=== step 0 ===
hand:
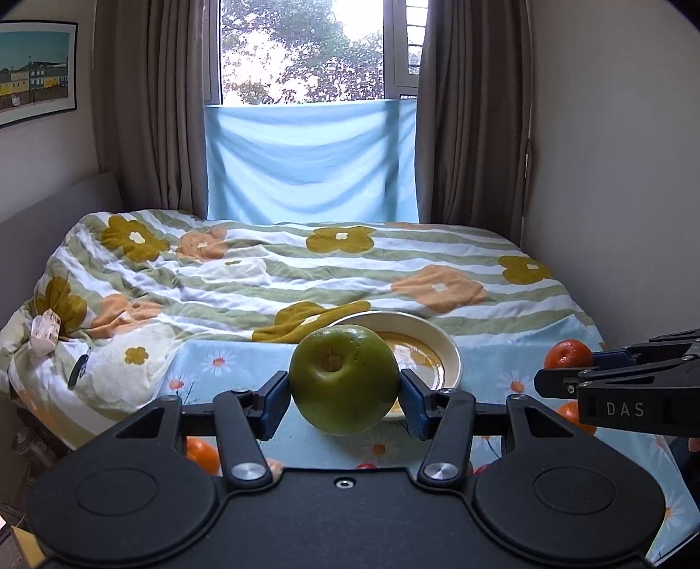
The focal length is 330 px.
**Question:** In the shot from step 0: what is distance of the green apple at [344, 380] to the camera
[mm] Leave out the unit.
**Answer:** 126

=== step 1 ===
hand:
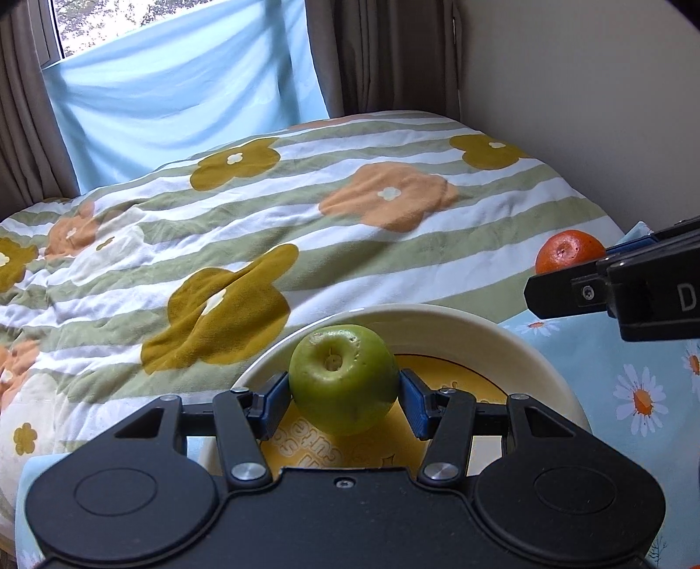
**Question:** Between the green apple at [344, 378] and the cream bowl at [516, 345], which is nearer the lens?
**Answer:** green apple

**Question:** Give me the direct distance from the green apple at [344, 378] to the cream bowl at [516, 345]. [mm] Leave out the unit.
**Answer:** 104

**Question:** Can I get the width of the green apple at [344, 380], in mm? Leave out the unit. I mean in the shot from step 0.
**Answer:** 47

